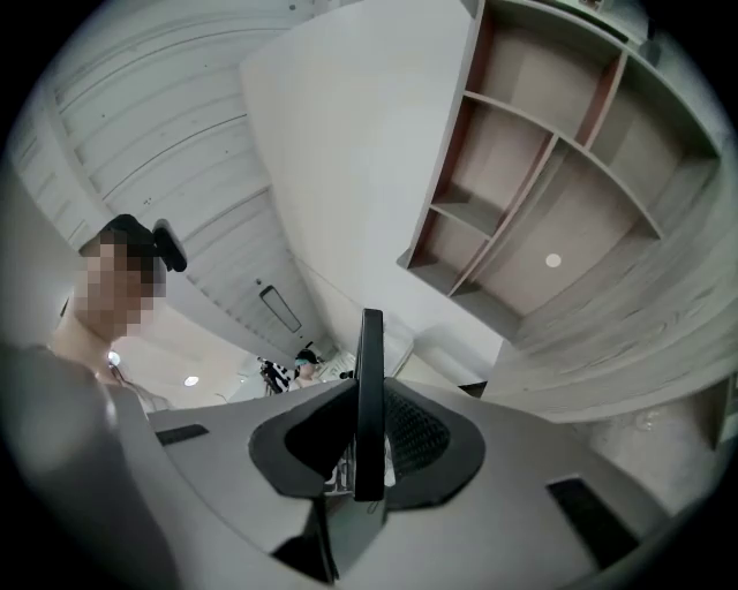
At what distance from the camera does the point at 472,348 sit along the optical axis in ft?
3.090

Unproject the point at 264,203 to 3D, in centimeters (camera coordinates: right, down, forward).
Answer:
(-101.8, -86.3, 143.2)

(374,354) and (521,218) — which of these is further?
(521,218)

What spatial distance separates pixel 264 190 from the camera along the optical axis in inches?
53.51

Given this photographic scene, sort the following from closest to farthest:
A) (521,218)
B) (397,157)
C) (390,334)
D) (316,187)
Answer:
(521,218)
(397,157)
(316,187)
(390,334)

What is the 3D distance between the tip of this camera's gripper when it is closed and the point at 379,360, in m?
0.017

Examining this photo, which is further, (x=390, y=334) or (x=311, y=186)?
(x=390, y=334)

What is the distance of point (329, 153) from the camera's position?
27.94 inches

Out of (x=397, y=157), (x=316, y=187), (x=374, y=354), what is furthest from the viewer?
(x=316, y=187)

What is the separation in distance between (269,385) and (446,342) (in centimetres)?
486.8

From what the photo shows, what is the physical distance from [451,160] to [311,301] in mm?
2756

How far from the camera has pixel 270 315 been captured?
7.446 feet

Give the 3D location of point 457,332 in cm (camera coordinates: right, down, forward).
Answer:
(51.6, 23.8, 94.8)

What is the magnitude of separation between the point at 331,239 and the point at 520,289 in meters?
1.138

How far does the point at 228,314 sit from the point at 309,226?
1.455m

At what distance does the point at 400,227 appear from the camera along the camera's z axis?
29.70 inches

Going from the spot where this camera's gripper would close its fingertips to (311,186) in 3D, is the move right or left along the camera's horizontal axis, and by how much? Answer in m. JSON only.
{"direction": "left", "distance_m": 0.351}

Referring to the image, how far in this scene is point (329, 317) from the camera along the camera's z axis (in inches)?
108.42

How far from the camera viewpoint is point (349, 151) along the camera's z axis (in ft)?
2.085

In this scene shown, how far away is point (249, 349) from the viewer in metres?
2.093

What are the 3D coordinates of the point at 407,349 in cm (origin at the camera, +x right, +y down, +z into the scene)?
(22.4, 34.0, 98.4)

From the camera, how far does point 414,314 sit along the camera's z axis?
1.120 metres

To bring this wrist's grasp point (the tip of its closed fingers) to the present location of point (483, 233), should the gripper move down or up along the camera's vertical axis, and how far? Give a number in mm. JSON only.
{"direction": "up", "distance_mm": 220}

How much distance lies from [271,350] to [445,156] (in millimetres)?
3198

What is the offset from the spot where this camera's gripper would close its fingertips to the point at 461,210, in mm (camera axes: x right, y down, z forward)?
(291, -306, 364)

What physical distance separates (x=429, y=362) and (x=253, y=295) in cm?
208.0

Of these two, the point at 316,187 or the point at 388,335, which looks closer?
the point at 316,187
